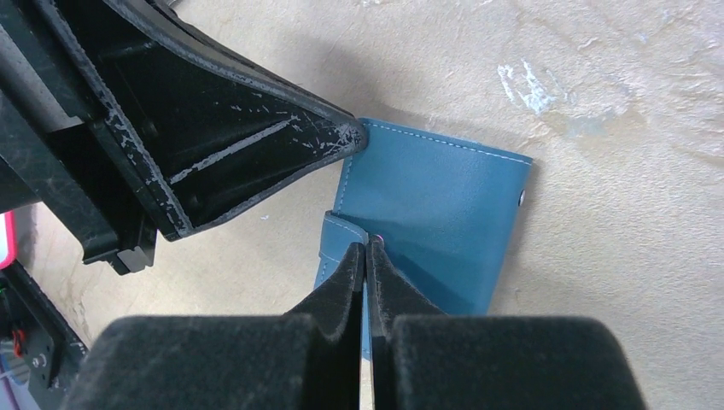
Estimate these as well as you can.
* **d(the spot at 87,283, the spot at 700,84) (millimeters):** 438
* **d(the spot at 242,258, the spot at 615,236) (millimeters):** 195
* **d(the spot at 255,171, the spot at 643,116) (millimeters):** 141
